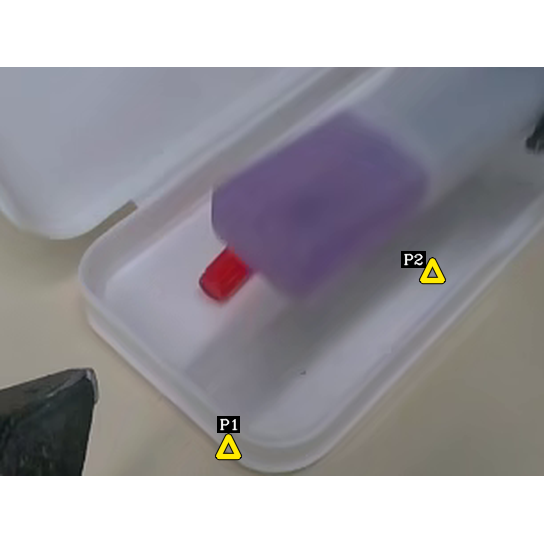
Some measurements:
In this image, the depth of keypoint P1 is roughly 18.1cm.
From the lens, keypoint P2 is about 21.1cm away.
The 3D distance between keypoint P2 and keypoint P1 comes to 8.0cm.
